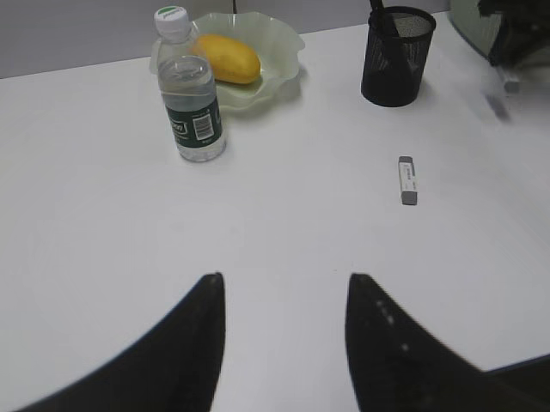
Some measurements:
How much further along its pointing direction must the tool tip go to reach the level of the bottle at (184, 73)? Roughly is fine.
~0.33 m
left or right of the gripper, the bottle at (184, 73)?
left
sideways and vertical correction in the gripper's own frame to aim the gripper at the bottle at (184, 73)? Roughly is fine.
left 0.09 m; up 0.03 m
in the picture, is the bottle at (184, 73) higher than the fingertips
yes
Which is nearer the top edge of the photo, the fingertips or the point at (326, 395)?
the fingertips
